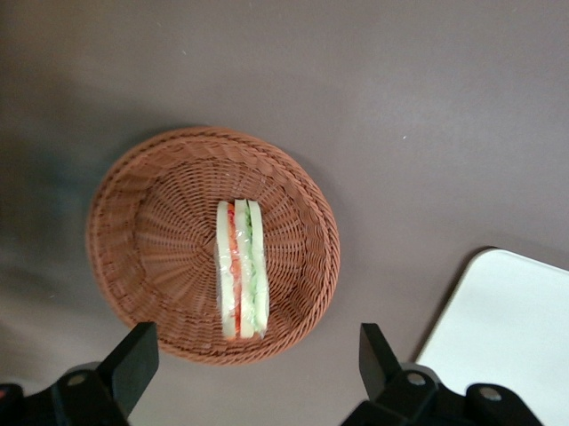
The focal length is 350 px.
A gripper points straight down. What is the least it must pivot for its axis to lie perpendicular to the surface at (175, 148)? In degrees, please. approx. 57°
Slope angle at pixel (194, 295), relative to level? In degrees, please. approx. 4°
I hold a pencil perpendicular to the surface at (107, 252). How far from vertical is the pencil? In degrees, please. approx. 63°
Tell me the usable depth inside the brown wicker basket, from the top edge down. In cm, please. approx. 4cm
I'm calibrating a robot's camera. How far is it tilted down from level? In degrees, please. approx. 73°
